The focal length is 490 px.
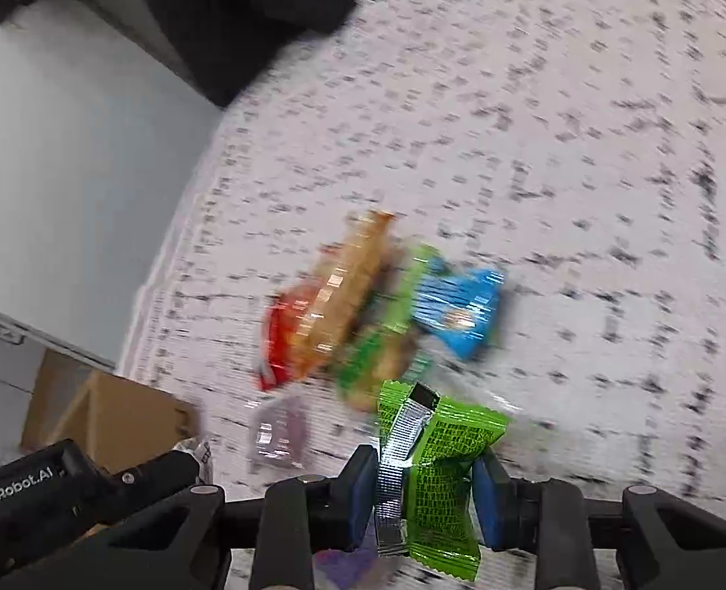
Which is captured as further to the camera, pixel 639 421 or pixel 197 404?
pixel 197 404

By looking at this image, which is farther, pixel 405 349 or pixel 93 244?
pixel 93 244

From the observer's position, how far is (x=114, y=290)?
4.492 feet

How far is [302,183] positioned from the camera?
1.350 feet

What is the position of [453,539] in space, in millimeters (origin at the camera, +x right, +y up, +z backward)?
(25, -71, -129)

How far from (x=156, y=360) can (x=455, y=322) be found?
36.0 centimetres

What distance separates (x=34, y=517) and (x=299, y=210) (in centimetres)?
31.8

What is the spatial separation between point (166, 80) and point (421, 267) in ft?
5.103

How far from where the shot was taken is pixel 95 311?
4.359 ft

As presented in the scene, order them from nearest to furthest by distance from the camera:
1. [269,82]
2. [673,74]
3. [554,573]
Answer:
[554,573], [673,74], [269,82]

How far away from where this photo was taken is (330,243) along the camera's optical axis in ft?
1.165

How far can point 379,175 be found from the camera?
34.7cm

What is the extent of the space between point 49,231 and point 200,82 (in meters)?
0.919

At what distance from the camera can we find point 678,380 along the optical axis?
0.540 ft

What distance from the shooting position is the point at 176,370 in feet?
1.453

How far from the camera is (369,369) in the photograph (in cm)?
25.3

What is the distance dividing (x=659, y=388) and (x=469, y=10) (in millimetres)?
354

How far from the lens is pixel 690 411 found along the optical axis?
0.514ft

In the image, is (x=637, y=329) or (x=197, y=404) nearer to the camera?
(x=637, y=329)

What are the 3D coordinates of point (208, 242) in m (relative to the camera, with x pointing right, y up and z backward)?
(-0.160, 0.056, -0.491)

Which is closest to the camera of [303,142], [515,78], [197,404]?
[515,78]

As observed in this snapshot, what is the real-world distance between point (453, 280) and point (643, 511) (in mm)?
172

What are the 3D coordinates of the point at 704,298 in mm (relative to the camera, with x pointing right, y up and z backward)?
(141, 1, -170)
